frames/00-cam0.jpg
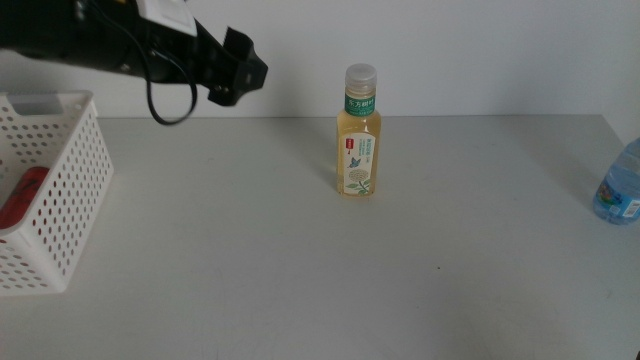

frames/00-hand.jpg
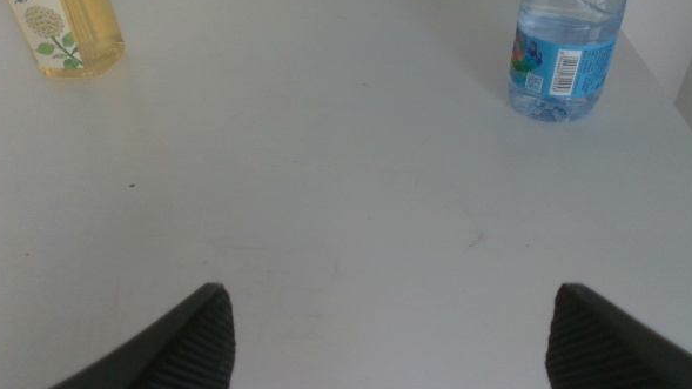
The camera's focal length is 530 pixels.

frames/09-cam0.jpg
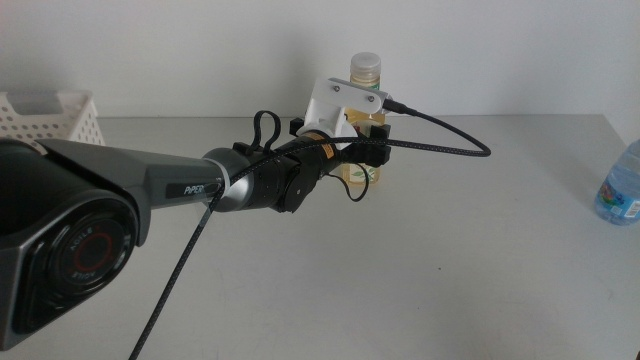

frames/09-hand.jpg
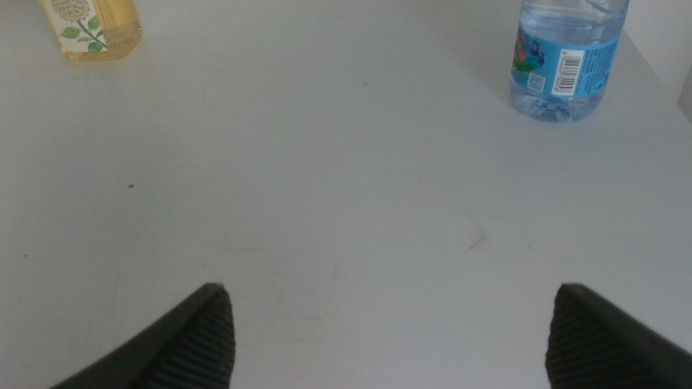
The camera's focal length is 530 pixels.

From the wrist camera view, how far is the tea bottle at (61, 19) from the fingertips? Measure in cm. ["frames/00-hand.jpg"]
Around 40.2 cm.

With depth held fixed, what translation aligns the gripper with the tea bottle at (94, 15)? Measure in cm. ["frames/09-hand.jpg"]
Left by 22.0 cm, up by 4.4 cm.

